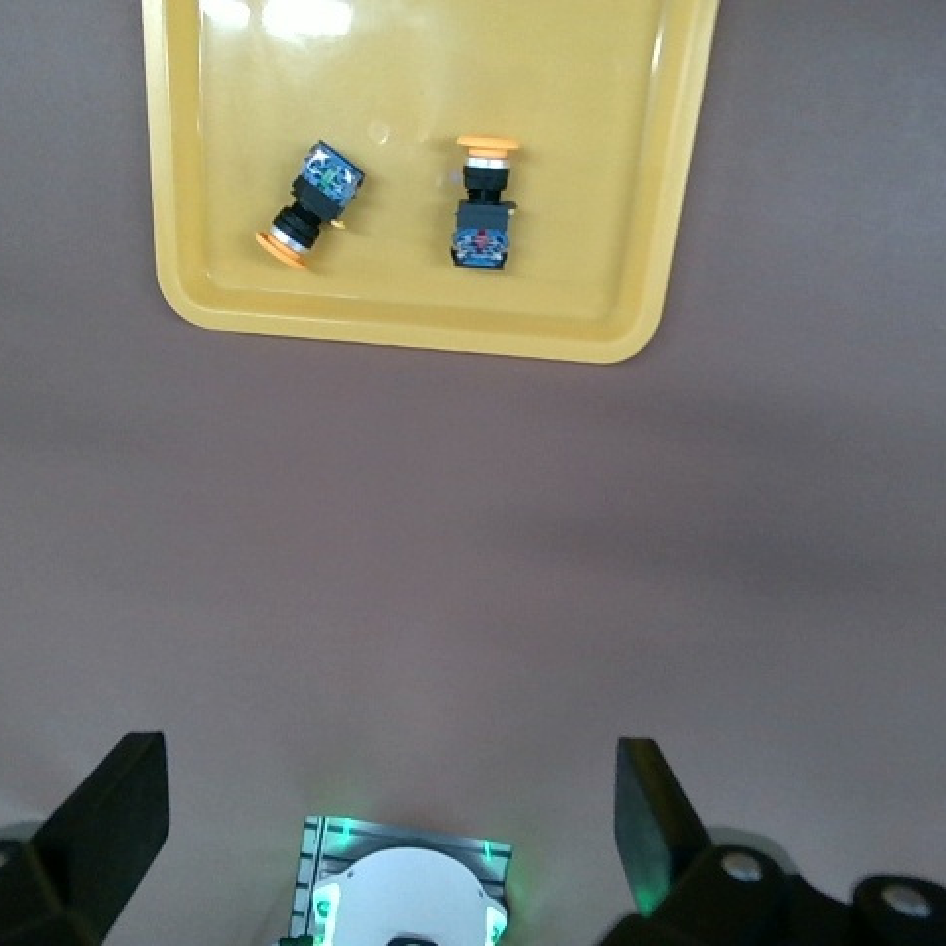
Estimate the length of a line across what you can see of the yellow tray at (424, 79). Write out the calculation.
Real span ≈ 33.8 cm
Edges: (152, 182), (686, 182)
Span in pixels = 686 − 152 = 534 px
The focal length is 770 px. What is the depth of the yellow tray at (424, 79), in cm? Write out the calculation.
Distance from the camera = focal length × real span / span in pixels = 770 × 33.8 / 534 = 48.7 cm
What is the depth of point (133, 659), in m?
0.645
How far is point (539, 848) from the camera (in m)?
0.715
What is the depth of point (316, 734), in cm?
67.0
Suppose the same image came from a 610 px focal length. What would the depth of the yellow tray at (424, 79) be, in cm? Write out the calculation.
Distance from the camera = focal length × real span / span in pixels = 610 × 33.8 / 534 = 38.6 cm
